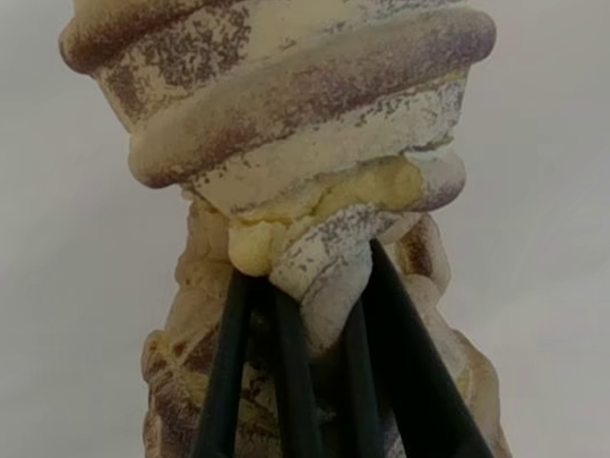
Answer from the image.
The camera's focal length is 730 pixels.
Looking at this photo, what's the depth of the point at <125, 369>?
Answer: 231 mm
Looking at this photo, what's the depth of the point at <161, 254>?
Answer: 218 mm
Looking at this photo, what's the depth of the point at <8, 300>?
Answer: 216 mm
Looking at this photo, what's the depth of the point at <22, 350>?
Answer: 223 mm
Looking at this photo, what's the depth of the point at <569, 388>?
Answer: 259 mm
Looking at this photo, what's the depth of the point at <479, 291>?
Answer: 238 mm
